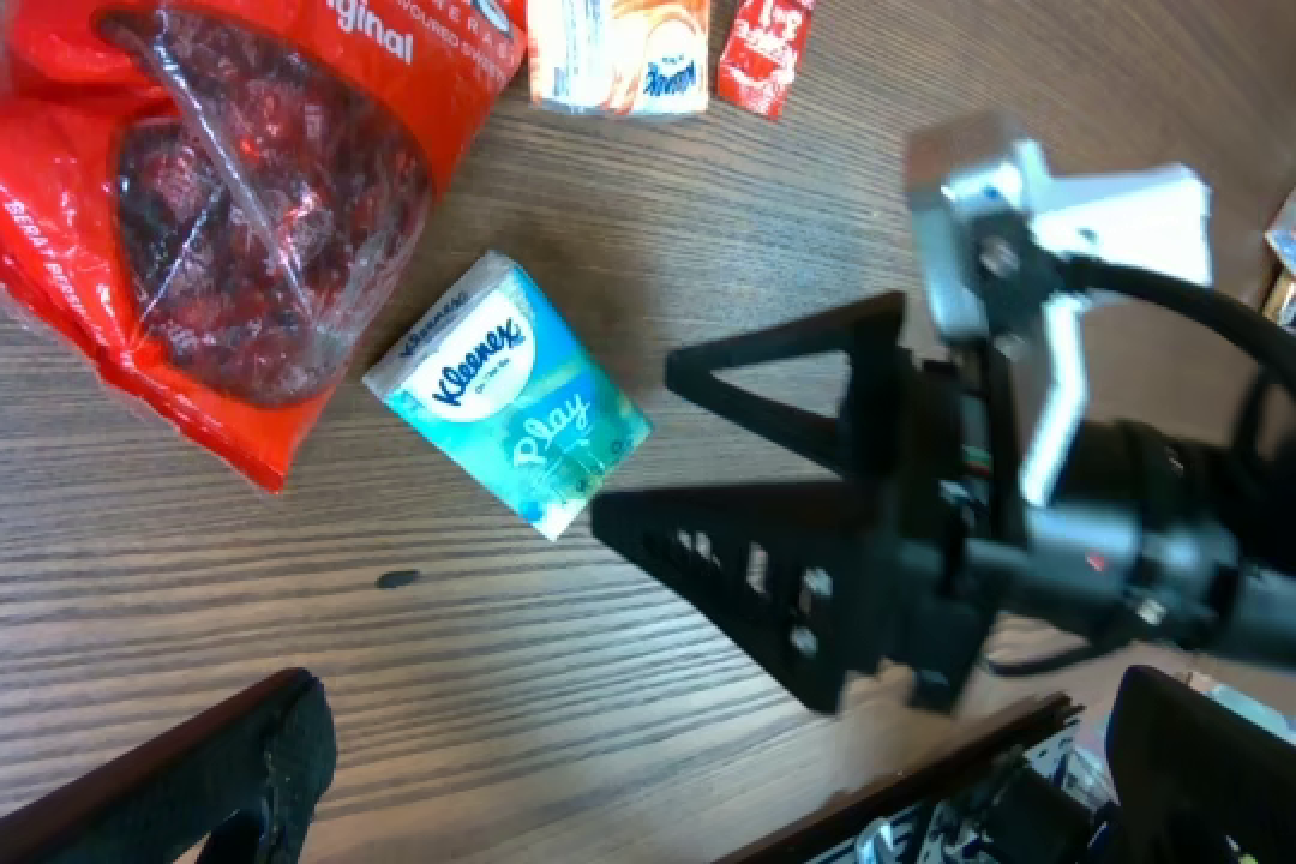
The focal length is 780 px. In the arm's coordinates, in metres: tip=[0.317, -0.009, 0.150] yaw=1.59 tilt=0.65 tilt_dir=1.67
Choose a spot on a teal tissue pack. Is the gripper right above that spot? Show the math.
Teal tissue pack: pixel (493, 382)
Where the gripper would land: (380, 384)
Gap right in the image ≈ 0.027 m
Gap up in the image ≈ -0.004 m
Image right, in the arm's axes = (cos(yaw), sin(yaw)) = (cos(1.59), sin(1.59)) = (-0.019, 1.000)
Image up, in the arm's axes = (-sin(yaw), cos(yaw)) = (-1.000, -0.019)
Move = gap right · image right + gap up · image up = 0.027 · (-0.019, 1.000) + (-0.004) · (-1.000, -0.019) = (0.003, 0.027) m
New position = tip + move = (0.317, -0.009) + (0.003, 0.027) = (0.320, 0.018) m
Length of the move = √(0.003² + 0.027²) = 0.027 m
Lined up (within 0.02 m)? 0.027 ≥ 0.02, so no
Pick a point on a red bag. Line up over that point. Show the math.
Red bag: pixel (210, 145)
Where the gripper would land: (380, 384)
Gap right in the image ≈ -0.029 m
Gap up in the image ≈ 0.061 m
Image right, in the arm's axes = (cos(yaw), sin(yaw)) = (cos(1.59), sin(1.59)) = (-0.019, 1.000)
Image up, in the arm's axes = (-sin(yaw), cos(yaw)) = (-1.000, -0.019)
Move = gap right · image right + gap up · image up = -0.029 · (-0.019, 1.000) + 0.061 · (-1.000, -0.019) = (-0.060, -0.030) m
New position = tip + move = (0.317, -0.009) + (-0.060, -0.030) = (0.257, -0.039) m
Length of the move = √((-0.060)² + (-0.030)²) = 0.067 m
Already lined up (within 0.02 m)? 0.067 ≥ 0.02, so no
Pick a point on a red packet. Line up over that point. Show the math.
Red packet: pixel (764, 46)
Where the gripper would land: (380, 384)
Gap right in the image ≈ 0.141 m
Gap up in the image ≈ 0.084 m
Image right, in the arm's axes = (cos(yaw), sin(yaw)) = (cos(1.59), sin(1.59)) = (-0.019, 1.000)
Image up, in the arm's axes = (-sin(yaw), cos(yaw)) = (-1.000, -0.019)
Move = gap right · image right + gap up · image up = 0.141 · (-0.019, 1.000) + 0.084 · (-1.000, -0.019) = (-0.087, 0.139) m
New position = tip + move = (0.317, -0.009) + (-0.087, 0.139) = (0.230, 0.130) m
Length of the move = √((-0.087)² + 0.139²) = 0.164 m
Already lined up (within 0.02 m)? 0.164 ≥ 0.02, so no
